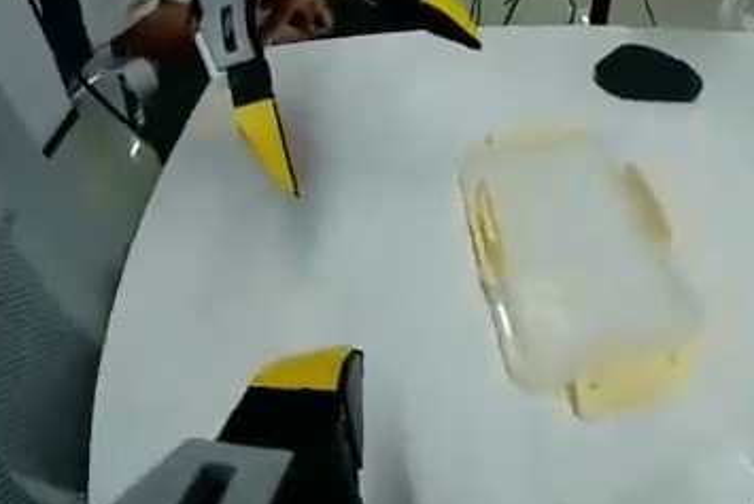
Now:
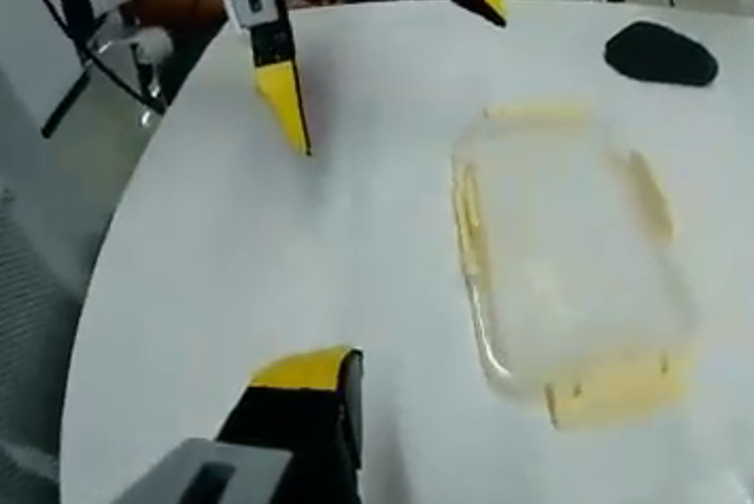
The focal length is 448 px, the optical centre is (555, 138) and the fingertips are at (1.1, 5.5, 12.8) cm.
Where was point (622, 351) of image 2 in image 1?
[632, 348]
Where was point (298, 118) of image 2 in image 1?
[282, 157]
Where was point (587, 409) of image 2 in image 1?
[603, 400]
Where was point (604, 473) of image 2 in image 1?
[623, 458]
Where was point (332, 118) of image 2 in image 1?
[324, 151]
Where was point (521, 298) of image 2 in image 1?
[535, 306]
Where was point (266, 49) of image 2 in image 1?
[244, 89]
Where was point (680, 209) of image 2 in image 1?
[678, 217]
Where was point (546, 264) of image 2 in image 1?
[555, 273]
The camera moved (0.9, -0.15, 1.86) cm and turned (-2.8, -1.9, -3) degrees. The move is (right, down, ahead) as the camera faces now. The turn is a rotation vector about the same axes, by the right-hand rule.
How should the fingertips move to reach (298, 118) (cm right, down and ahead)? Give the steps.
In image 1: (282, 157)
Lens distortion: too large to triangulate
Depth by eye ≈ 19.6 cm
Right of the camera ≈ -12.8 cm
Down from the camera ≈ -1.0 cm
Offset = (right, down, depth) − fingertips = (-12.8, -1.0, 19.6) − (1.1, 5.5, 12.8) = (-13.9, -6.5, 6.8) cm
Between the fingers? no
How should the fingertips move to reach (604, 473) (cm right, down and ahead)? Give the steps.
In image 1: (623, 458)
Lens distortion: significant, but it mostly cancels in the depth
Corrected for the turn = (623, 458) rotated by (2.8, 1.9, 3) degrees = (620, 431)
Shift in y = 431 − 473 = -42 px
Pixels from centre = 431 − 138 = 293 px
Depth = (focal length × move down − pixels from centre × move ahead) ÷ shift = (448 × (-0.15) − 293 × 1.86) ÷ (-42) = (-67.2 − 544.98) ÷ (-42) = -612.18 ÷ (-42) = 14.6 cm
Right of the camera ≈ 2.0 cm
Down from the camera ≈ 13.7 cm
Offset = (right, down, depth) − fingertips = (2.0, 13.7, 14.6) − (1.1, 5.5, 12.8) = (0.9, 8.2, 1.8) cm
Between the fingers? no
